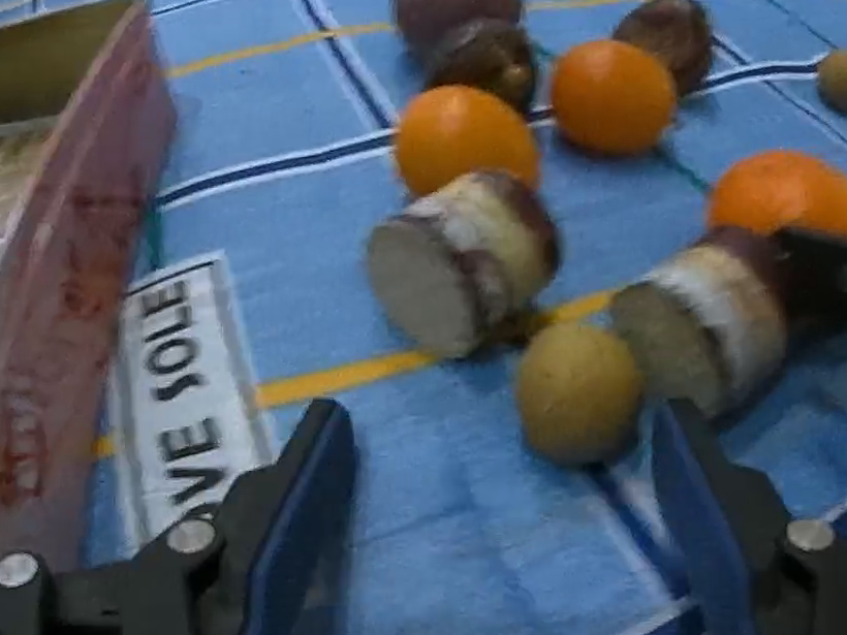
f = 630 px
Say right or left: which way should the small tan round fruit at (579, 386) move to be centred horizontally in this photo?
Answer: left
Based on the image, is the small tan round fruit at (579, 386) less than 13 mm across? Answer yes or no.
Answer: no
